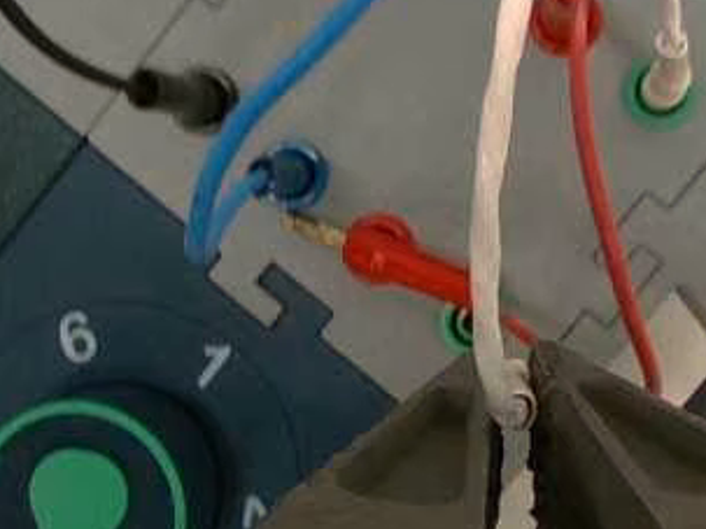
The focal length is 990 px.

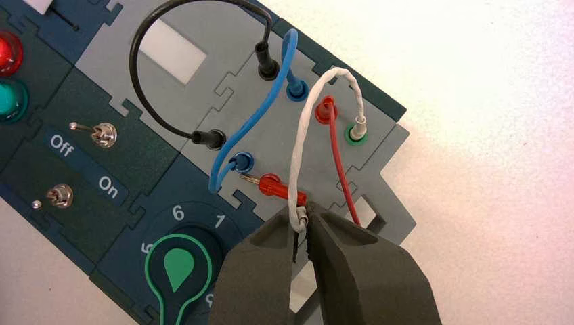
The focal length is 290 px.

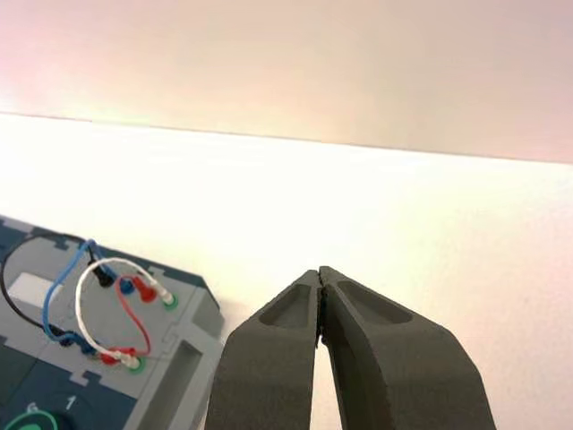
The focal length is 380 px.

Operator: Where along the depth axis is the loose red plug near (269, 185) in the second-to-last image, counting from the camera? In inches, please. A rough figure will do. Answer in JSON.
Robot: {"estimate_in": 7}
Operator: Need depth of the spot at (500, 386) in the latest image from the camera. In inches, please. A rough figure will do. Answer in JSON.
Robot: {"estimate_in": 14}
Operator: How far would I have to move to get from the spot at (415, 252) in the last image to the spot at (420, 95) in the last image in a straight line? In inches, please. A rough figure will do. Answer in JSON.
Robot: {"estimate_in": 8}
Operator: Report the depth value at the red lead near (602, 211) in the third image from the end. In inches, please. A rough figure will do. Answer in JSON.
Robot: {"estimate_in": 7}
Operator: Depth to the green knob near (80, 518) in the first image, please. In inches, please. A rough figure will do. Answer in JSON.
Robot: {"estimate_in": 7}
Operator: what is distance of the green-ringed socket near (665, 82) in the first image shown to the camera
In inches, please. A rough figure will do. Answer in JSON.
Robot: {"estimate_in": 7}
